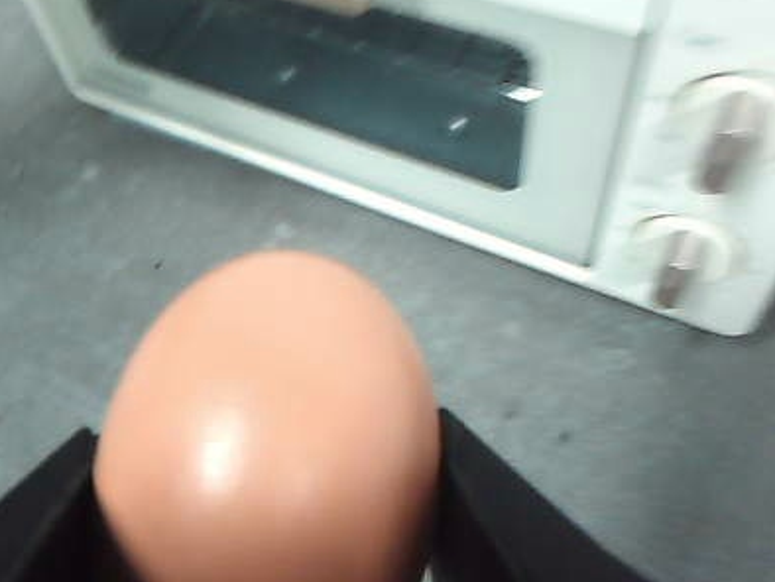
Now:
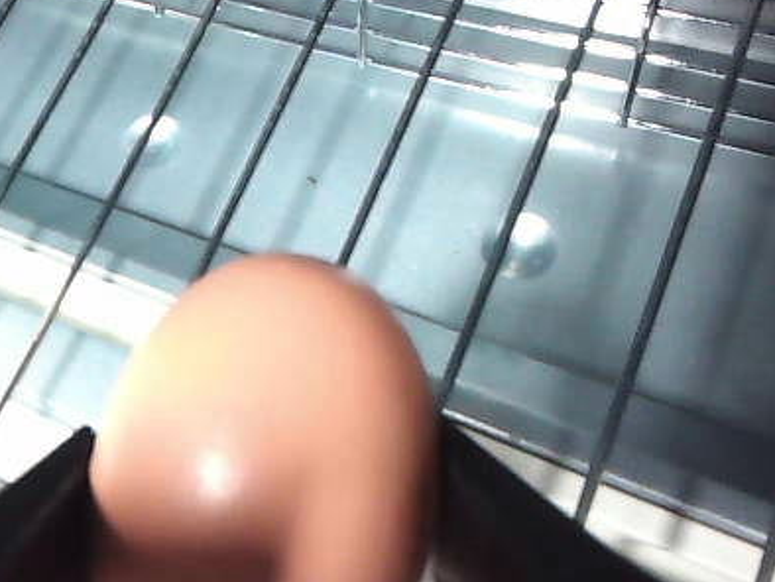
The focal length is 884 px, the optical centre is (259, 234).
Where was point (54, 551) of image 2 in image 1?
on the gripper
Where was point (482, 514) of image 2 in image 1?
on the gripper
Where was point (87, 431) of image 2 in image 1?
on the gripper
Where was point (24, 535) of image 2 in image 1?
on the gripper
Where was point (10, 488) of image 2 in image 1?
on the gripper
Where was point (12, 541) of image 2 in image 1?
on the gripper
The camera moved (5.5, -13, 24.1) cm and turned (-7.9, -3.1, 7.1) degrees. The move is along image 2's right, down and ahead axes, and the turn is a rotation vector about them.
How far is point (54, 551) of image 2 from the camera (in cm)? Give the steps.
Same point in image 1: it moves with the camera, so can't triangulate
Estimated depth ≈ 9.5 cm
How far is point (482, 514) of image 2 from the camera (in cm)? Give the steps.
Same point in image 1: it moves with the camera, so can't triangulate
Estimated depth ≈ 9.3 cm
